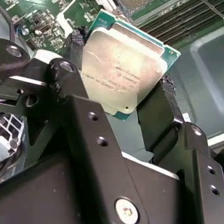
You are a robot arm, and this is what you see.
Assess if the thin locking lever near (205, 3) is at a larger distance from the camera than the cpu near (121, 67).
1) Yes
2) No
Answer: 1
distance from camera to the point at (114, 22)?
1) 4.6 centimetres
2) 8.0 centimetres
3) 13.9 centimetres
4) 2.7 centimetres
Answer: 3
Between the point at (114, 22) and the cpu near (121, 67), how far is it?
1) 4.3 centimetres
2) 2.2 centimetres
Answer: 2
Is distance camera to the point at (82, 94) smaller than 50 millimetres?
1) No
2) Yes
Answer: 1
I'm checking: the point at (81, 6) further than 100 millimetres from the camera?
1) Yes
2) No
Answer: 1
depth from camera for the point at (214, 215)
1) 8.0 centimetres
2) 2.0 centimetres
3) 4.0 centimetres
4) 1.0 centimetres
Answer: 1
